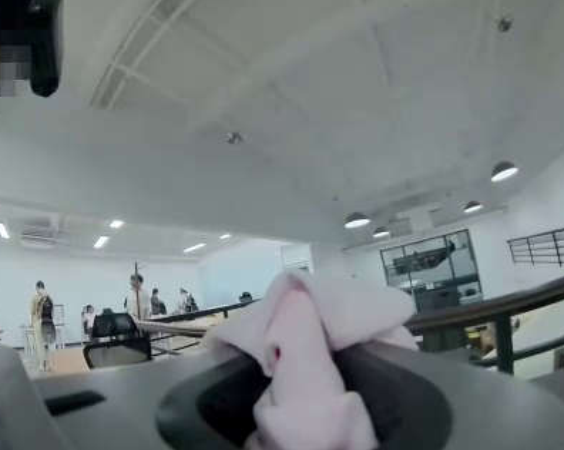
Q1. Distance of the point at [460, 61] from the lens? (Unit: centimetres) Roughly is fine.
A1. 200 centimetres

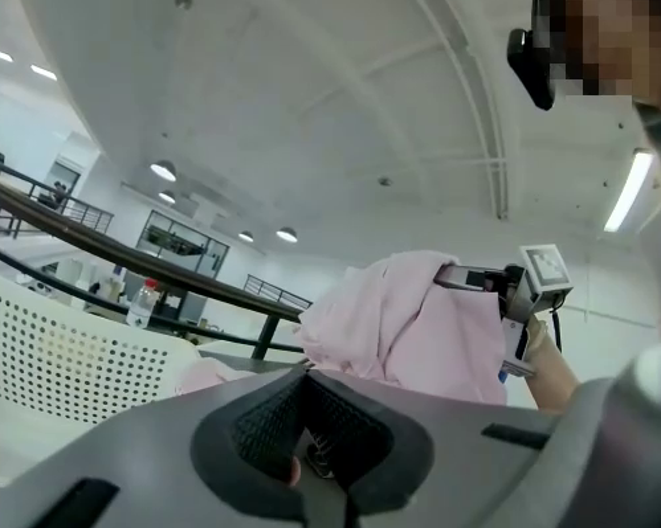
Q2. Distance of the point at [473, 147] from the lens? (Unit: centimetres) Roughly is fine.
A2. 240 centimetres

